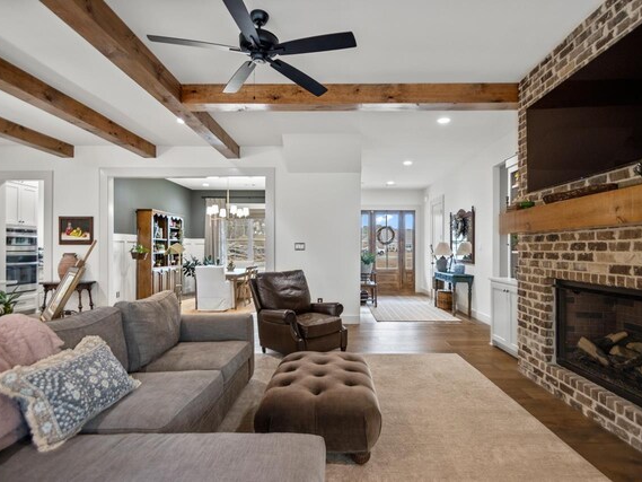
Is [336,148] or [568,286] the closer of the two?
[568,286]

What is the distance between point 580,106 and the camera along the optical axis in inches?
102

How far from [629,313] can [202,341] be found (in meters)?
3.09

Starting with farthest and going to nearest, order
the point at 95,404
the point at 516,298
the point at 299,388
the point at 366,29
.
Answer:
the point at 516,298 → the point at 366,29 → the point at 299,388 → the point at 95,404

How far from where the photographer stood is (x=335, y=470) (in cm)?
194

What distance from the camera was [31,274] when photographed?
253 inches

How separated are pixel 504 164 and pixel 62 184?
673 cm

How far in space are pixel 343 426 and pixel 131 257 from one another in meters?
6.45

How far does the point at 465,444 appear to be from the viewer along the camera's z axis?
7.15ft

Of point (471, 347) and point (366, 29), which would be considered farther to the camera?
point (471, 347)

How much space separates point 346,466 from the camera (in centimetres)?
197

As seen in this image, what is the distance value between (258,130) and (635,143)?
3998mm

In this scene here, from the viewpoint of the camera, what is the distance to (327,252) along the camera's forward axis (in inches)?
223

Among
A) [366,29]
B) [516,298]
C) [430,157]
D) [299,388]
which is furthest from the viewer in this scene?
[430,157]

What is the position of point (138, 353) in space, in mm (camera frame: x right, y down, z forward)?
(-1198, 741, 2387)

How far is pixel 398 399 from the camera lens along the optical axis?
282 centimetres

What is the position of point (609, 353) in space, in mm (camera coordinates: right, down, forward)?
(2057, 803, 2528)

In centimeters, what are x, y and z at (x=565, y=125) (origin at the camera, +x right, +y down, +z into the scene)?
(189, -89, 275)

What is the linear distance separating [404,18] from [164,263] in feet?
23.4

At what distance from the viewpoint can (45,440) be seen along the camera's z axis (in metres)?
1.44

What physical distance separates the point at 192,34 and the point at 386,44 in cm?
150

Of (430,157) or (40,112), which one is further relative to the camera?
(430,157)

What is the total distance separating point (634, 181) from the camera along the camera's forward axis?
75.0 inches
